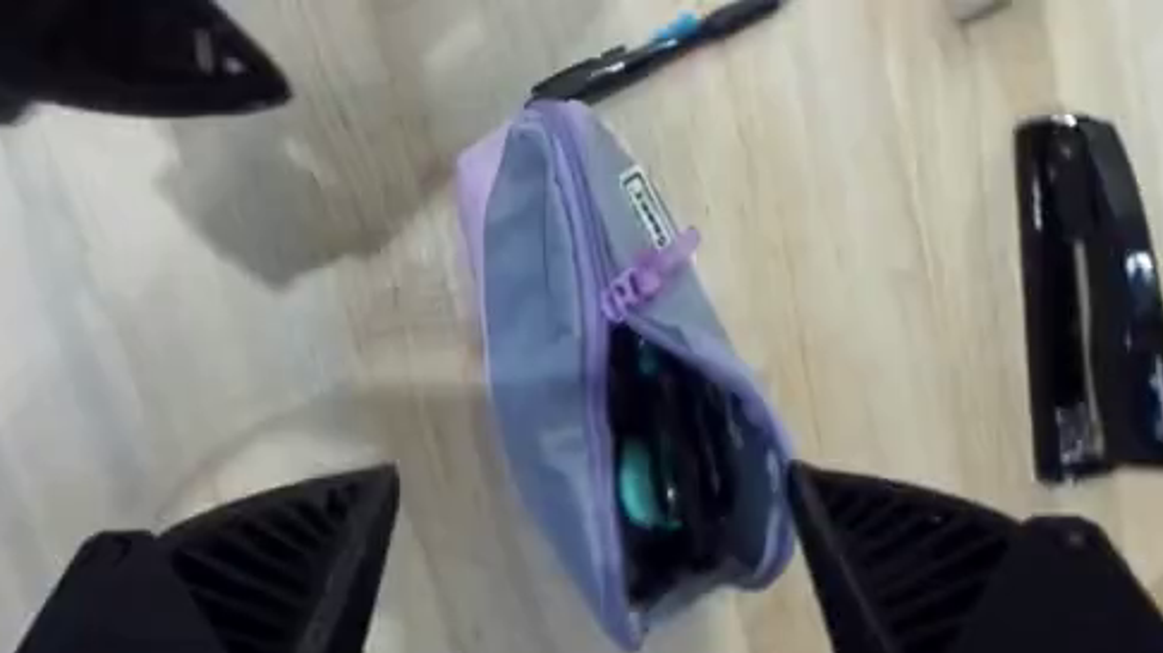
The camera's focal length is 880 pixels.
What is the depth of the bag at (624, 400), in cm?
36.8
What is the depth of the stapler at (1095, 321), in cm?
41.3
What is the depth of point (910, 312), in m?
0.432
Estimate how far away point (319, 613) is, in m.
0.136
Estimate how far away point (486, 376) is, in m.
0.394
